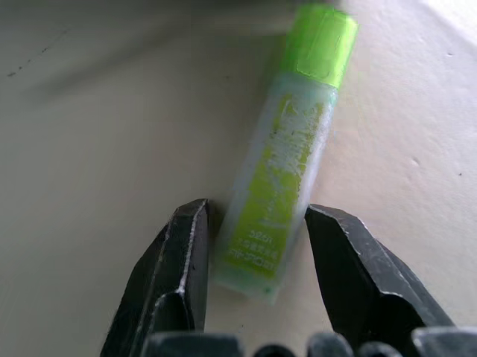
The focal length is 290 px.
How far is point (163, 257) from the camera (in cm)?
6.7
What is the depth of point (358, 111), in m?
0.113
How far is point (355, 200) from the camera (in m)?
0.107
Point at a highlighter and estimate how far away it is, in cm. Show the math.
Position in the image: (287, 156)
Opposite edges: (252, 138), (319, 161)
Apparent size = √((319 − 252)² + (161 − 138)²) = 71 px
Physical size ≈ 2.3 cm
Distance from the camera = focal length × physical size ÷ apparent size = 290 × 2.3 ÷ 71 = 9.4 cm
